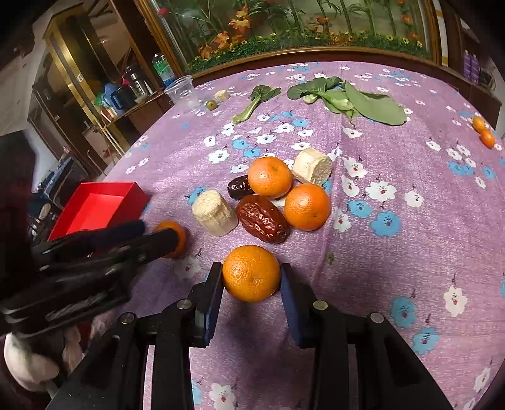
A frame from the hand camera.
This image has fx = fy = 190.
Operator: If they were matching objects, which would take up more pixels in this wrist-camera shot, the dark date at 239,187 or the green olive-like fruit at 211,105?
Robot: the dark date
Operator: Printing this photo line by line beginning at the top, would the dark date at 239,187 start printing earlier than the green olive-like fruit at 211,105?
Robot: no
